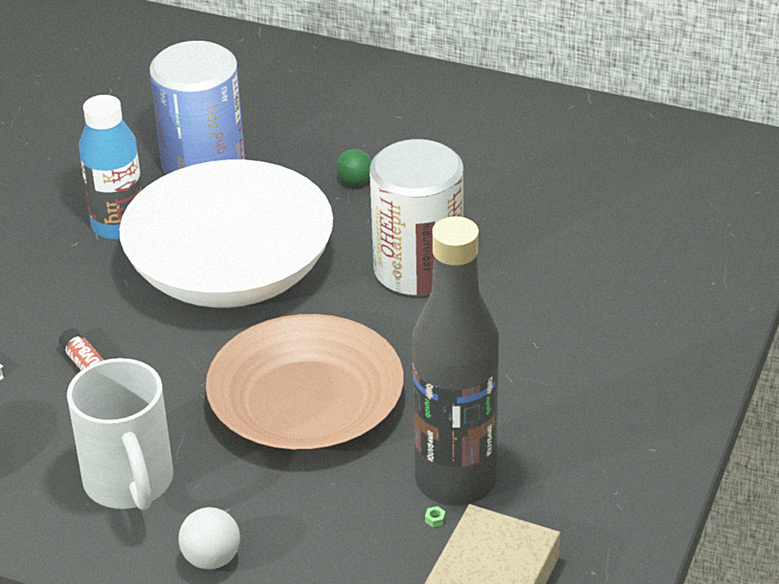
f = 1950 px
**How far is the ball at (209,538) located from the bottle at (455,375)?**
0.20 meters.

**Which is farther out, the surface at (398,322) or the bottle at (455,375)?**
The surface at (398,322).

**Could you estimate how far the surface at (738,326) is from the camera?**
1.56 meters.

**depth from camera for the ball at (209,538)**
1.35 meters.

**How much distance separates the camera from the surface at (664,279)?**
1.60 meters.

